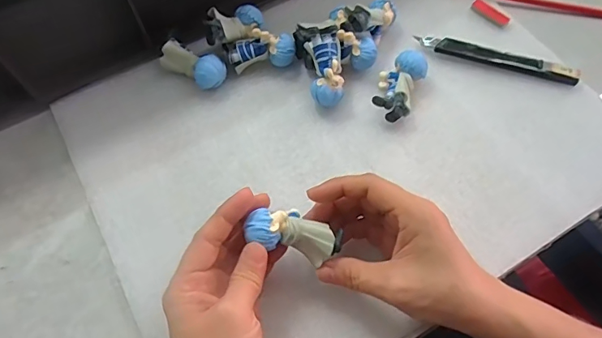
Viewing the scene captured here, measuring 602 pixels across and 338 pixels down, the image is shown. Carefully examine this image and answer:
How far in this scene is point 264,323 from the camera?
31.1cm

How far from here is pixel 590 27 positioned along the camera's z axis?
1.365 feet

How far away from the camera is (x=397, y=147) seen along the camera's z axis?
372 millimetres

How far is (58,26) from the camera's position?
35.8cm

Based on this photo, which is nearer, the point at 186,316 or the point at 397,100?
the point at 186,316

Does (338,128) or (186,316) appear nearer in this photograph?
(186,316)

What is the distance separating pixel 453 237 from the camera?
0.283m

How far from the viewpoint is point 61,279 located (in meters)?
0.335

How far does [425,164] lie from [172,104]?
22.0 centimetres

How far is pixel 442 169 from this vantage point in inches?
14.21

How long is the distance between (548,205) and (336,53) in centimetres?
20.1

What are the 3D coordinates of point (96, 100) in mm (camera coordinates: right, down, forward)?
(-178, -59, 400)

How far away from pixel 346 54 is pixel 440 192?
140 millimetres

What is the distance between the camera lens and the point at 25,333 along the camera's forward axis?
319 mm

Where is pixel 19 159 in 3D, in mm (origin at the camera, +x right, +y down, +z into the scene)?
(-232, -8, 381)

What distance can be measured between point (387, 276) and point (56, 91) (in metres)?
0.314

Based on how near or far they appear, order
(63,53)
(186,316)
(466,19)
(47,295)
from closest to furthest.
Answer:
(186,316)
(47,295)
(63,53)
(466,19)

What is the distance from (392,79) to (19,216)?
1.048ft

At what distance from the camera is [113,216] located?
0.350m

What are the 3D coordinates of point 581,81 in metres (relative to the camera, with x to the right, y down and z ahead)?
(0.243, -0.076, 0.394)

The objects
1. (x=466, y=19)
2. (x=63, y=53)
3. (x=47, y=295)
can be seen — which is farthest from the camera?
(x=466, y=19)

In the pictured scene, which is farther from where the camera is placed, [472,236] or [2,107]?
[2,107]

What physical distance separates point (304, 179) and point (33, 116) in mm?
243
